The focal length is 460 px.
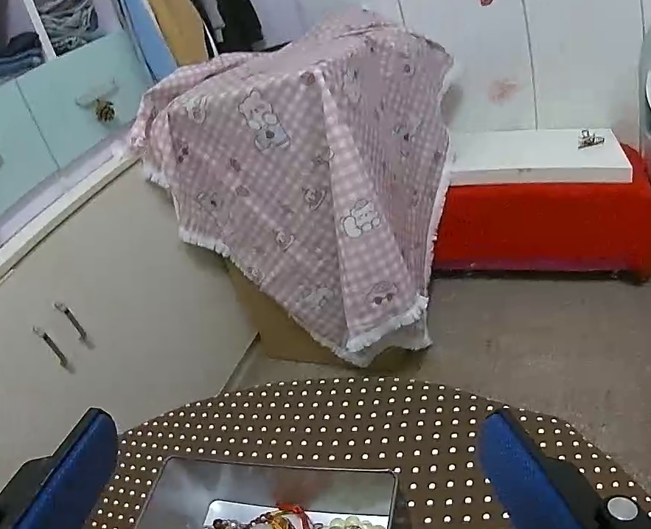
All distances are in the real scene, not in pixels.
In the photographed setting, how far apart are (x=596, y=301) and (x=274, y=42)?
4.307 ft

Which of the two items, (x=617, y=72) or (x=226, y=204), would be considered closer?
(x=226, y=204)

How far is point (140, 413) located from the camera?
3.163ft

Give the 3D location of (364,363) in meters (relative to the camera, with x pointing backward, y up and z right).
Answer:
(-1.208, -0.265, 0.107)

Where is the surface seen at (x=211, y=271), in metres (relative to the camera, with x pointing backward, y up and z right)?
(-1.196, -0.018, -0.303)

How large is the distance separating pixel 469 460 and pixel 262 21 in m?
1.471

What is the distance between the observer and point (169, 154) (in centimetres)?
98.3

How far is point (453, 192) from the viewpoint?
1.257 metres

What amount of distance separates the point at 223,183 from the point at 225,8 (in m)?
0.630

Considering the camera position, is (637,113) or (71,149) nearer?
(71,149)

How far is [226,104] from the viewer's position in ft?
2.923

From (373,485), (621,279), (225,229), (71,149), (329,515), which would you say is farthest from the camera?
(621,279)

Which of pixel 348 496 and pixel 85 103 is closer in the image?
pixel 348 496

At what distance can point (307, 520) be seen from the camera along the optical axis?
9.78 inches

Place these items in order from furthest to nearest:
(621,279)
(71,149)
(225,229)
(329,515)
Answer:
(621,279) > (225,229) > (71,149) > (329,515)

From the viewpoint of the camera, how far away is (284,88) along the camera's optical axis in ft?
2.706

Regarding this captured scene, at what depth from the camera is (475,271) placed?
4.788ft

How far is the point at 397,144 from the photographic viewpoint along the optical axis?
108.5cm

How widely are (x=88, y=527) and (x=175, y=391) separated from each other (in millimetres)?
820

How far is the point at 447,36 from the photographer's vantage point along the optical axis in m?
1.289

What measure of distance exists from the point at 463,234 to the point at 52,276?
1089mm

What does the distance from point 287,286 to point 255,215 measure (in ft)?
0.637

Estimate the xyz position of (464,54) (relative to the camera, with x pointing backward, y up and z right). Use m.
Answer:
(-1.306, 0.672, 0.452)
